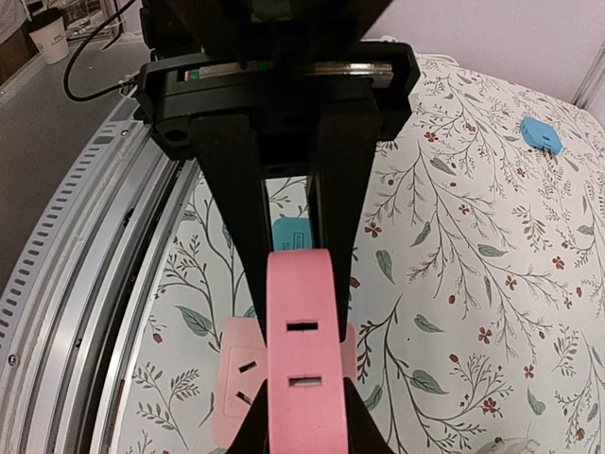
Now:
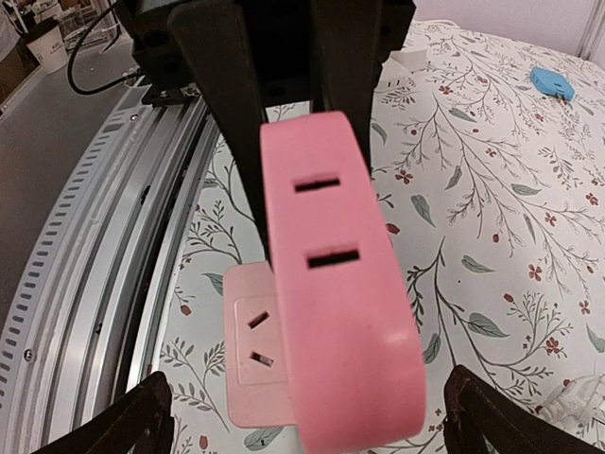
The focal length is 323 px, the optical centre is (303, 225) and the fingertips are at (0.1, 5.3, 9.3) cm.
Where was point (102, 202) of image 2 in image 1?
[87, 220]
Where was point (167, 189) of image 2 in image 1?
[150, 212]
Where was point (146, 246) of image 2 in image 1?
[126, 268]
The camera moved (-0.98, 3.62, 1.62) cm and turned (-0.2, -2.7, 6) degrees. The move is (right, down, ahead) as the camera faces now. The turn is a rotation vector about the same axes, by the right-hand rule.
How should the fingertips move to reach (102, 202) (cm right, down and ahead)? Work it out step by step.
Match in image 1: (87, 220)
Lens distortion: too large to triangulate
Depth by eye ≈ 26.0 cm
Right of the camera ≈ -18.7 cm
Down from the camera ≈ -2.1 cm
From the fingertips = (right, down, depth) − fingertips = (-18.7, -2.1, 26.0) − (0.1, 5.3, 9.3) = (-18.8, -7.4, 16.7) cm
Would the fingertips close on that exact spot? no
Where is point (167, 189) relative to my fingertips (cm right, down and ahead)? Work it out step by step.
Match in image 1: (150, 212)
Lens distortion: too large to triangulate
Depth by eye ≈ 26.8 cm
Right of the camera ≈ -12.1 cm
Down from the camera ≈ -3.1 cm
From the fingertips = (right, down, depth) − fingertips = (-12.1, -3.1, 26.8) − (0.1, 5.3, 9.3) = (-12.2, -8.4, 17.5) cm
Would the fingertips close on that exact spot? no
